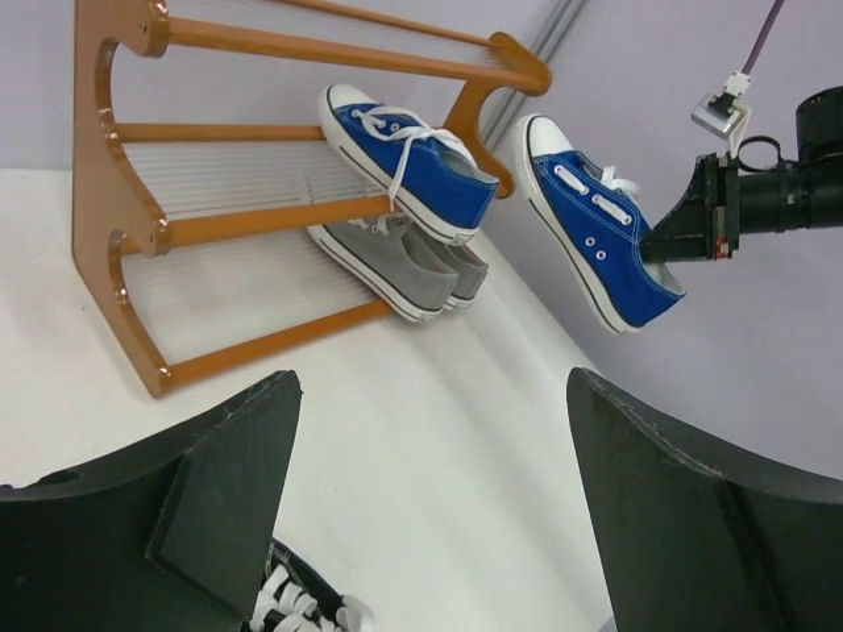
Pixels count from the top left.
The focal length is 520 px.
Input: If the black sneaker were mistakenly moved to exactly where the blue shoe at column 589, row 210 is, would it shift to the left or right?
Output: right
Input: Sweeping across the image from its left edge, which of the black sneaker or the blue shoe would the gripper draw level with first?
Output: the black sneaker
